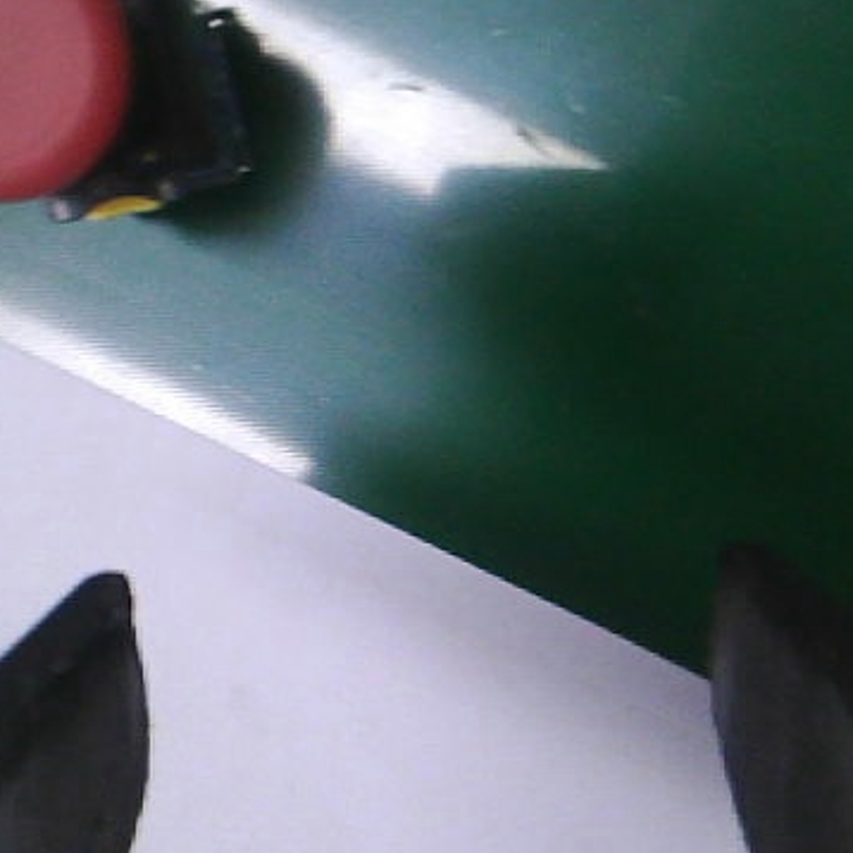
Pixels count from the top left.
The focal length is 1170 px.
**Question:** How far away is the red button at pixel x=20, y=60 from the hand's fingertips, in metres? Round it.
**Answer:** 0.10 m

